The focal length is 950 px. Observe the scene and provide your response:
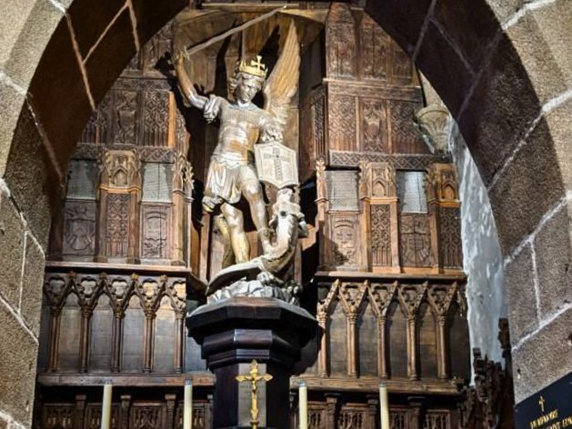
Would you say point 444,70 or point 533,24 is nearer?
point 533,24

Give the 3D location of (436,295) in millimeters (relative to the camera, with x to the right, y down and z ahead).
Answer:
(1265, 682, 7926)

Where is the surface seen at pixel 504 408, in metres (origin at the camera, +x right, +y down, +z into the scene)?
(1.52, 1.35, 6.57)

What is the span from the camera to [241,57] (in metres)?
8.92

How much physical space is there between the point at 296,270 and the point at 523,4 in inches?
221

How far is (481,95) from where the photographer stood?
3110 mm

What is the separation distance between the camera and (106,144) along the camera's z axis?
8182 mm

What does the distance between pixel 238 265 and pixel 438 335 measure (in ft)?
5.94

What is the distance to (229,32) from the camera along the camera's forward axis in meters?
8.56

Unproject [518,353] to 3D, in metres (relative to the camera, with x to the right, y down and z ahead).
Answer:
(0.74, 0.44, 2.99)

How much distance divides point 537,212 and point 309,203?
5.84 metres

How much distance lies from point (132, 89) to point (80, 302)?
6.57ft

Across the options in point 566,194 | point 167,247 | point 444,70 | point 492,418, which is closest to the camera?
point 566,194

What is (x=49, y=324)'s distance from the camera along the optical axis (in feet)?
24.9

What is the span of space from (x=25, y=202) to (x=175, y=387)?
4822mm

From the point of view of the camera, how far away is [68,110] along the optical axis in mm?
3097

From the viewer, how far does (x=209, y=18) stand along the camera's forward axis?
8.97 m

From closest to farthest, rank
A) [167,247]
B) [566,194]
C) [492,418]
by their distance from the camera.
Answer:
[566,194], [492,418], [167,247]

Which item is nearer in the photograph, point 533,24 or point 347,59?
point 533,24

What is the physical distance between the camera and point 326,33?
877 cm

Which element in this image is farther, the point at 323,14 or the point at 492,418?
the point at 323,14

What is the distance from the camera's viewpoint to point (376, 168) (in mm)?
8284

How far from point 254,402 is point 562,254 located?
4.00 metres
